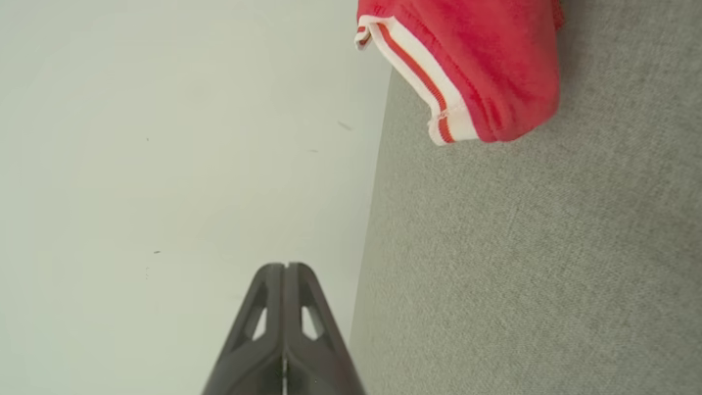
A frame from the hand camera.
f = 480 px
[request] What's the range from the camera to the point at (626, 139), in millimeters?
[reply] Roughly 157 mm
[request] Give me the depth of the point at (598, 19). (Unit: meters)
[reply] Roughly 0.168 m
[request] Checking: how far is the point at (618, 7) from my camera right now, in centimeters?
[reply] Roughly 16.1 cm
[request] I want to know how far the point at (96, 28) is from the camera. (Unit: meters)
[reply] Roughly 0.491 m
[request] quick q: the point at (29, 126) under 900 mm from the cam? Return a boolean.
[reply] True
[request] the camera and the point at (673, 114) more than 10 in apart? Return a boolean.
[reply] False
